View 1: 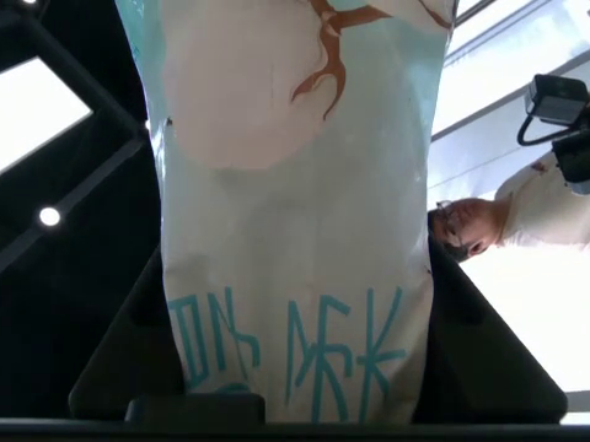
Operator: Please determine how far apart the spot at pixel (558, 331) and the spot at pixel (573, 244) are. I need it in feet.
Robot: about 1.1ft
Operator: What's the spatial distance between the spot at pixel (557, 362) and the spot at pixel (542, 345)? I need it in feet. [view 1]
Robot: about 0.2ft
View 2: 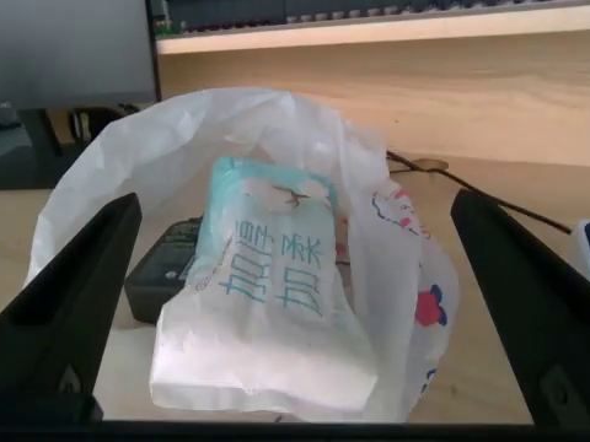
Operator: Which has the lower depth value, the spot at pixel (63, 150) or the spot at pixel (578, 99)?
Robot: the spot at pixel (578, 99)
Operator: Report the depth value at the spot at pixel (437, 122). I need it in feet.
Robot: about 1.7ft
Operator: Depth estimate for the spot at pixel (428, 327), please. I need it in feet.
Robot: about 0.6ft
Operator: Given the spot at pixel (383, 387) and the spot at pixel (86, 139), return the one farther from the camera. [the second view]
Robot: the spot at pixel (86, 139)
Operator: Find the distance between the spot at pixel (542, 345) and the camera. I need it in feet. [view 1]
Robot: about 5.0ft
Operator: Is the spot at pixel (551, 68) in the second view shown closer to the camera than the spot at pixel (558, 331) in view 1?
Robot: yes
